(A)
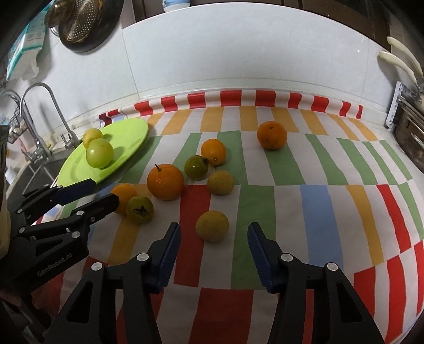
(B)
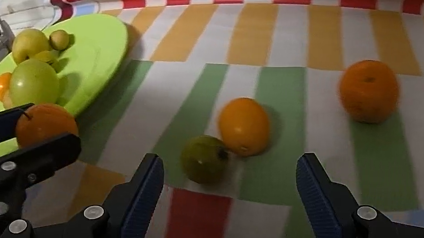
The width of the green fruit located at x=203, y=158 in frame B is 26 millimetres.
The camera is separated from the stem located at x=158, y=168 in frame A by 159 millimetres.
